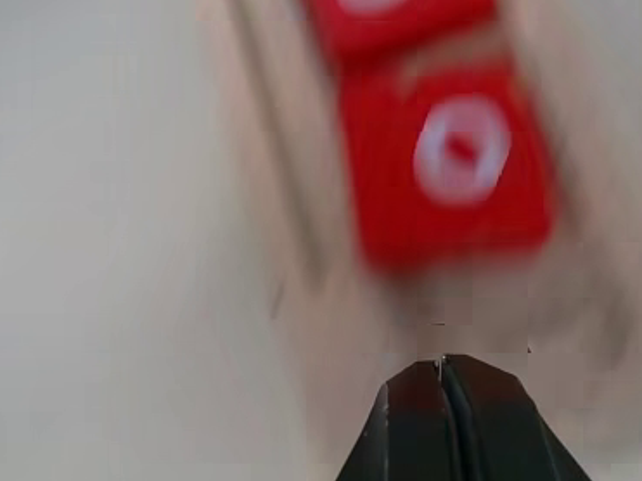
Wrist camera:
the red block at column 449, row 168 depth value ... 116 millimeters.
estimated width of the red block at column 449, row 168 ... 33 millimeters.
